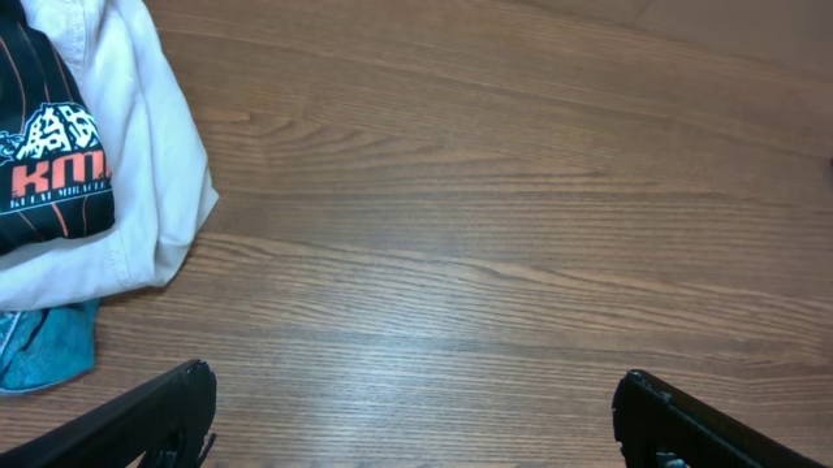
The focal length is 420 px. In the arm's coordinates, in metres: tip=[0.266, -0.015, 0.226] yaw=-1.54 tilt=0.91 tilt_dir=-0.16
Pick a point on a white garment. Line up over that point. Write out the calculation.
White garment: at (59, 272)
Spot straight below the gripper: (334, 415)
Offset right in the picture ≈ -0.175 m
Offset up in the picture ≈ 0.074 m
Picture right, in the arm's axes = (cos(yaw), sin(yaw)) = (cos(-1.54), sin(-1.54)) = (0.031, -1.000)
Picture up, in the arm's axes = (-sin(yaw), cos(yaw)) = (1.000, 0.031)
Move = offset right × picture right + offset up × picture up = -0.175 × (0.031, -1.000) + 0.074 × (1.000, 0.031) = (0.069, 0.177) m
Target = tip + move = (0.266, -0.015) + (0.069, 0.177) = (0.335, 0.162) m
Length of the move = √(0.069² + 0.177²) = 0.190 m
Lined up already (within 0.02 m)? 0.190 ≥ 0.02, so no
